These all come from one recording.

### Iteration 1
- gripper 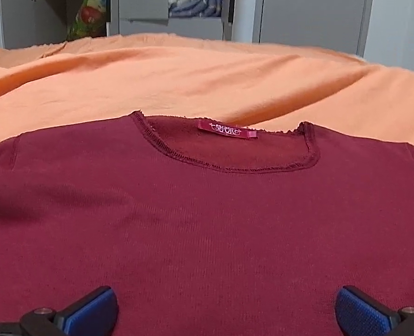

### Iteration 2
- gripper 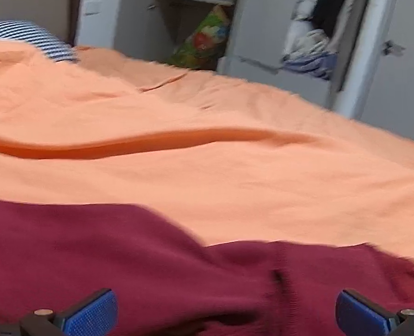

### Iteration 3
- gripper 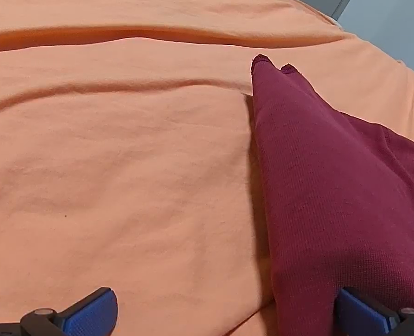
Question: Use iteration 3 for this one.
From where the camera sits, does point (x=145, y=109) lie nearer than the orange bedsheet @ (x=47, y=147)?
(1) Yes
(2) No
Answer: (2) No

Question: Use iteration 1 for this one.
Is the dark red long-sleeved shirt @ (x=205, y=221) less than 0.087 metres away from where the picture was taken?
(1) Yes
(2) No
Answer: (2) No

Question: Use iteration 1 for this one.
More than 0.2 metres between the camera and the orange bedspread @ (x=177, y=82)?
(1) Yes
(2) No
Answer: (1) Yes

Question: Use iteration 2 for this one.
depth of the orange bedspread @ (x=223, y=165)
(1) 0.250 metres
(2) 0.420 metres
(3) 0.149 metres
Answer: (2) 0.420 metres

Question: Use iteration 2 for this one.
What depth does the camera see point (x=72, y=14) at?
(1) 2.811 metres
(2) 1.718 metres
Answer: (2) 1.718 metres

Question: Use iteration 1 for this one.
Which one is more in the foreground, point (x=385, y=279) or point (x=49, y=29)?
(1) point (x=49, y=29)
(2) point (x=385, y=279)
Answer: (2) point (x=385, y=279)

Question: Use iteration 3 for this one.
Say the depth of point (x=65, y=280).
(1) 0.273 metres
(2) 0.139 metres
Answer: (2) 0.139 metres

